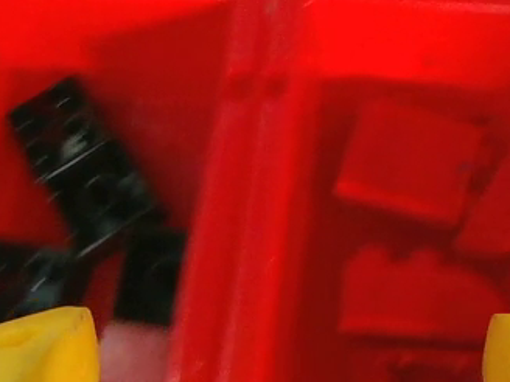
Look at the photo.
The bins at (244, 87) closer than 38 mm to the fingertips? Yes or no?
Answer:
No.
